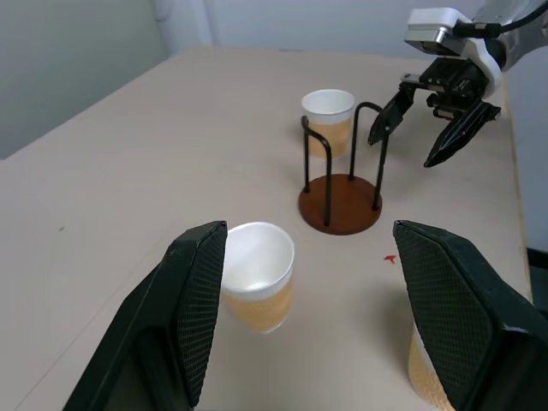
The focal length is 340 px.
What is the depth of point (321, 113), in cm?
45.5
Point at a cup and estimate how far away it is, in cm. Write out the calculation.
Pixel: (259, 252)
Edges: (254, 330), (261, 222)
Span in the image = √((261 − 254)² + (330 − 222)²) = 108 px
Physical span ≈ 10.1 cm
Distance from the camera = focal length × physical span ÷ span in the image = 340 × 10.1 ÷ 108 = 31.8 cm
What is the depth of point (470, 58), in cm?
31.7
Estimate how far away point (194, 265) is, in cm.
7.4
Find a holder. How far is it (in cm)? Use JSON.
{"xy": [356, 205], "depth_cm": 42.0}
